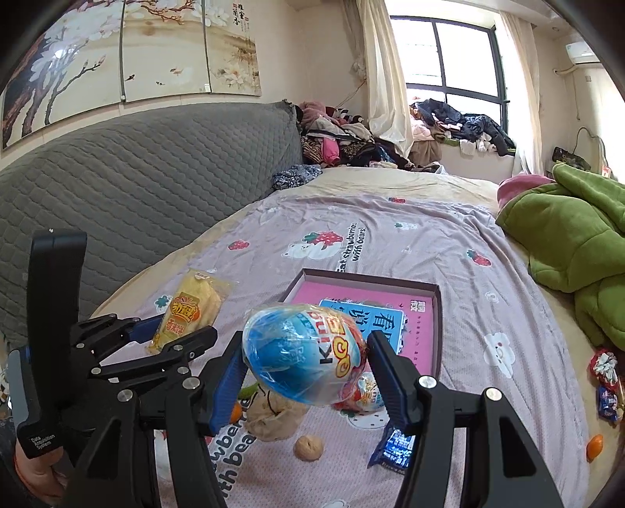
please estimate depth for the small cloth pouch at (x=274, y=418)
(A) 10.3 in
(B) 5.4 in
A
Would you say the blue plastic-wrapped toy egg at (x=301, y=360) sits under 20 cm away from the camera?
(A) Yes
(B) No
A
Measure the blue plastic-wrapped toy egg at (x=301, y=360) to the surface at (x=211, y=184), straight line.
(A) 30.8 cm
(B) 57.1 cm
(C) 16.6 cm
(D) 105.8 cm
D
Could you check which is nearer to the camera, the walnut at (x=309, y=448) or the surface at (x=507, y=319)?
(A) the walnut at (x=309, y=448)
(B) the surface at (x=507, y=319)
A
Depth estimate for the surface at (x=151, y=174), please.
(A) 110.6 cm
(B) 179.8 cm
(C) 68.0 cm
C
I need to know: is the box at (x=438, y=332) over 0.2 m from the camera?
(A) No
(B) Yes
B
